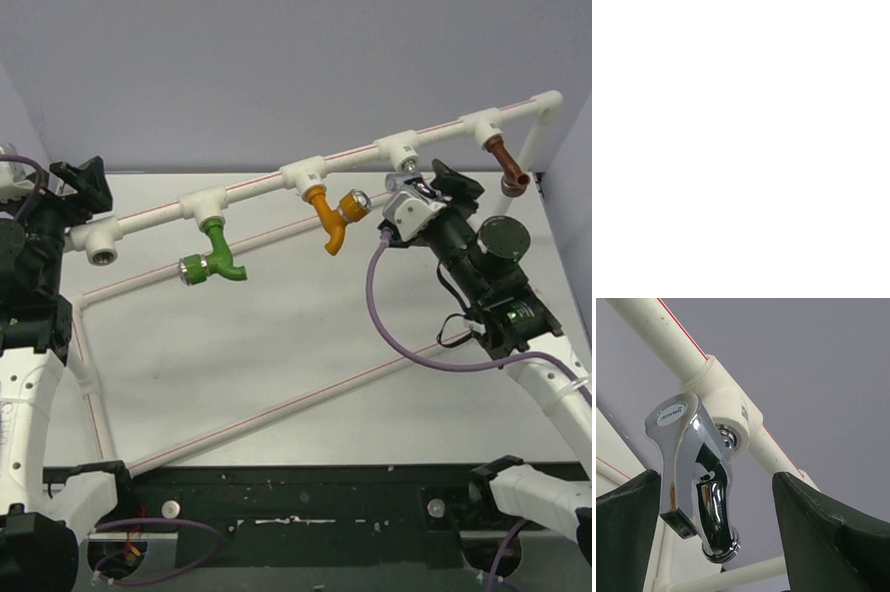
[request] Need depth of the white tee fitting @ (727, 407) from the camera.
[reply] 174 mm
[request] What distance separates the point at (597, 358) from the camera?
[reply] 543 mm
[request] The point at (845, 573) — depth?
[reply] 68 mm
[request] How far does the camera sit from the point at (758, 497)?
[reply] 626 mm
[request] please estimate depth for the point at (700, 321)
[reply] 480 mm
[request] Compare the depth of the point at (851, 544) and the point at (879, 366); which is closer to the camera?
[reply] the point at (851, 544)
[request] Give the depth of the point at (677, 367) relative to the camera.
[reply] 175 mm
